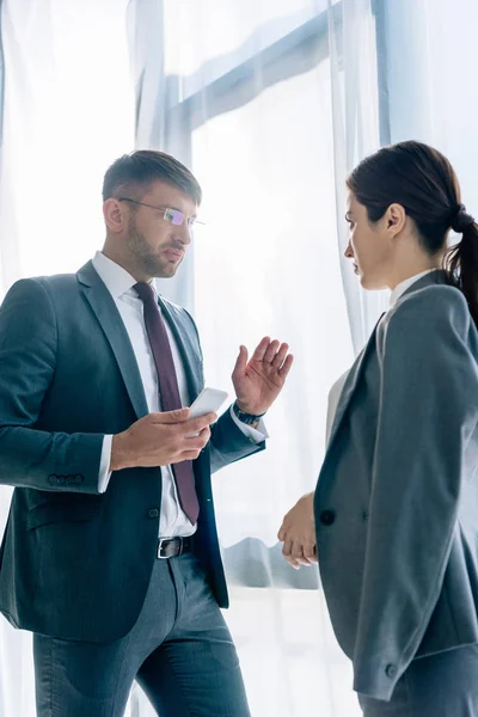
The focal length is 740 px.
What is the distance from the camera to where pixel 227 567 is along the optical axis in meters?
2.08

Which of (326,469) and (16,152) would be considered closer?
(326,469)

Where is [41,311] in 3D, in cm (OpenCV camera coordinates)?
(-40, -9, 147)

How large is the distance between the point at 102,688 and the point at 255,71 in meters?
1.60

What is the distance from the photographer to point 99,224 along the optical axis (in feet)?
8.56

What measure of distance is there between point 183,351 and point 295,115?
0.73 metres

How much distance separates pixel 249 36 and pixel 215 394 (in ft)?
4.15

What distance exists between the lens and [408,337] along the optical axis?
1025mm

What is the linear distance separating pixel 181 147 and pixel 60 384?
1127 millimetres

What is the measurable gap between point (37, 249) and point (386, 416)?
1.96m

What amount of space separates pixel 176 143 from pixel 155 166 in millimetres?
637

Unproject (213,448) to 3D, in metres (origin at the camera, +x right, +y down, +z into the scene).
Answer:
(-0.06, 0.21, 1.72)

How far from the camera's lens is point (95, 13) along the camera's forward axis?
8.63 feet

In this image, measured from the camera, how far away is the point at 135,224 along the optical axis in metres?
1.70

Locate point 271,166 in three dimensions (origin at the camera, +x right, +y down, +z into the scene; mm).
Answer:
(88, -516, 1985)

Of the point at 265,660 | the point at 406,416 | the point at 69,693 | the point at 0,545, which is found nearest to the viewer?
the point at 406,416

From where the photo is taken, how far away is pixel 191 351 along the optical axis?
173cm

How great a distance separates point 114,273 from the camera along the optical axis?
5.40 ft

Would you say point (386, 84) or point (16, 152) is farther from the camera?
point (16, 152)

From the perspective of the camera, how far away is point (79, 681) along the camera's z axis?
1348mm

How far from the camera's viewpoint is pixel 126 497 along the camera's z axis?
1.43 meters

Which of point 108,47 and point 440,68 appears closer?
point 440,68

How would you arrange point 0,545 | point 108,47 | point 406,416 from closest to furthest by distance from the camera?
point 406,416 < point 0,545 < point 108,47
